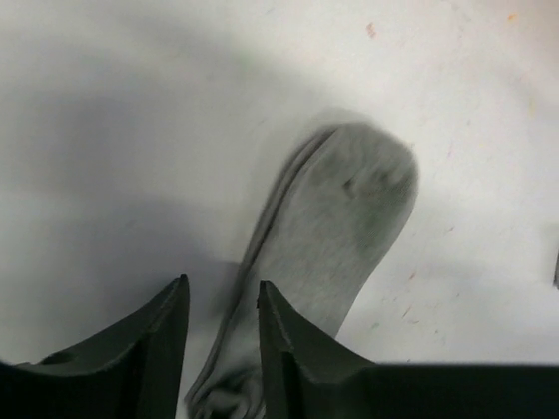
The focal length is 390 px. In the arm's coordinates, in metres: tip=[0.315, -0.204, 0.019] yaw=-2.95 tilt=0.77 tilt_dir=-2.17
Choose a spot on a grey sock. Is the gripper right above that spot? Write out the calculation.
Grey sock: at (337, 209)
Spot straight below the gripper: (208, 277)
Error right in the image ≈ 0.067 m
Error up in the image ≈ 0.019 m
Image right, in the arm's axes = (cos(yaw), sin(yaw)) = (cos(-2.95), sin(-2.95)) = (-0.982, -0.190)
Image up, in the arm's axes = (-sin(yaw), cos(yaw)) = (0.190, -0.982)
Move = error right × image right + error up × image up = 0.067 × (-0.982, -0.190) + 0.019 × (0.190, -0.982) = (-0.062, -0.031) m
Goal = tip + move = (0.315, -0.204) + (-0.062, -0.031) = (0.253, -0.235) m
Length of the move = √((-0.062)² + (-0.031)²) = 0.069 m
Lined up (within 0.02 m)? 0.069 ≥ 0.02, so no
